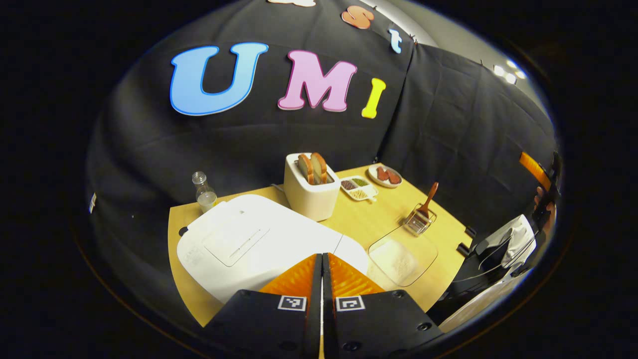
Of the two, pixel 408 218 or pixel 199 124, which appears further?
pixel 408 218

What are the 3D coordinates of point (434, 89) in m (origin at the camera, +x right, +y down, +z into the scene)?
(0.739, -0.666, 0.646)

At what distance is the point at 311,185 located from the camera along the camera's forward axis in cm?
45.2

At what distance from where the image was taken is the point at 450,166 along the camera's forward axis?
0.972 m

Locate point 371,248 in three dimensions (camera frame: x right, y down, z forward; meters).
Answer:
(0.164, 0.238, 0.441)

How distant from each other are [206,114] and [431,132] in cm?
122.2

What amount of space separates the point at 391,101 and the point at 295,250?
1.040 metres

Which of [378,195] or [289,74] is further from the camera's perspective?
[378,195]

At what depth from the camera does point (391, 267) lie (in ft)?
1.247

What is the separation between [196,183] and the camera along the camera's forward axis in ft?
1.008

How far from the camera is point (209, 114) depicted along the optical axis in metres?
0.373

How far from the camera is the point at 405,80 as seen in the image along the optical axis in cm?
72.4

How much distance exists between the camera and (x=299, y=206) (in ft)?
1.591

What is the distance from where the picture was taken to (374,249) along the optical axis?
0.441 meters

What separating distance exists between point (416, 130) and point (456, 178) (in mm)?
572

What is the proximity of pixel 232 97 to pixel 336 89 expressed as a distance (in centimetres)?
42.2

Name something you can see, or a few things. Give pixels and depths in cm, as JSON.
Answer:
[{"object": "white rice cooker", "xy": [248, 239], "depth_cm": 15.9}, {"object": "toaster", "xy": [311, 191], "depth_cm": 42.8}, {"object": "plate", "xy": [386, 175], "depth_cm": 85.4}, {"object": "small bottle", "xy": [204, 191], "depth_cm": 32.7}, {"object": "holder", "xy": [419, 221], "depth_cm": 50.1}]

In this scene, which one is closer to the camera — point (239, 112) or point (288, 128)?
point (239, 112)
